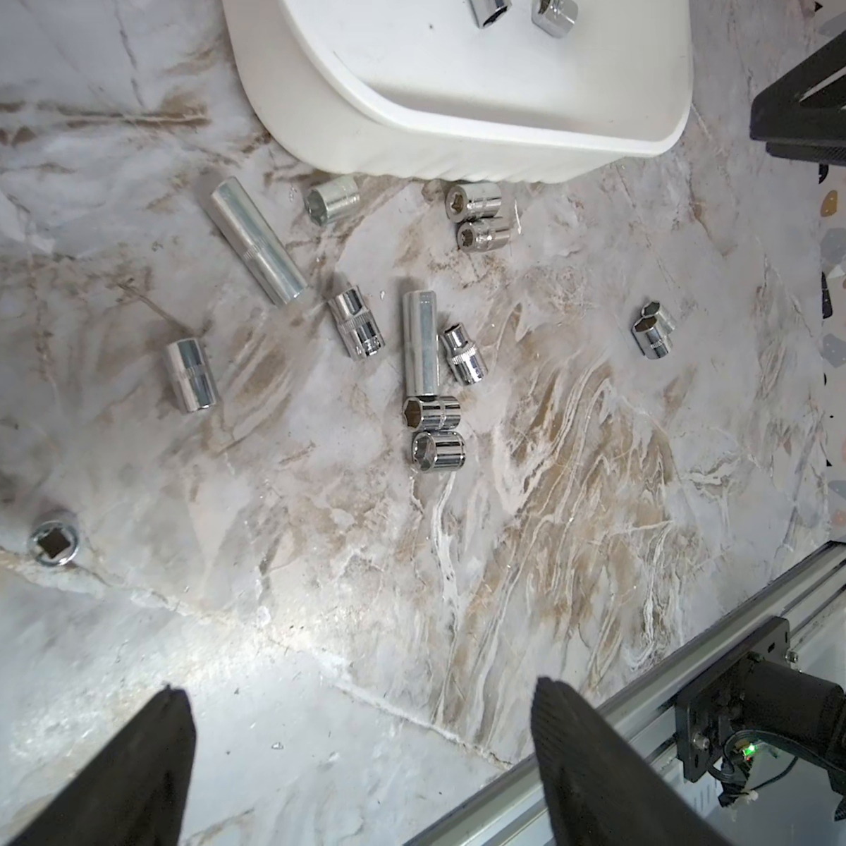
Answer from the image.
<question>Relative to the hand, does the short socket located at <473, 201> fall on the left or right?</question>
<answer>right</answer>
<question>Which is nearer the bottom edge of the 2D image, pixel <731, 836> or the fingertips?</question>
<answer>pixel <731, 836></answer>
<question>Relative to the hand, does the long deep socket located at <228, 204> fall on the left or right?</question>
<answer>left</answer>
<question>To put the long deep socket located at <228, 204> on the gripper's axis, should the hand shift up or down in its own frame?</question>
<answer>up</answer>
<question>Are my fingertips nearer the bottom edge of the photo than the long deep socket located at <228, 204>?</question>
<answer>yes</answer>
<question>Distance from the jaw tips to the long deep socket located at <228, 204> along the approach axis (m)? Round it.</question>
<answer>0.14</answer>
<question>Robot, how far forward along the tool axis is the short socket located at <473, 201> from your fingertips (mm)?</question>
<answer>204</answer>
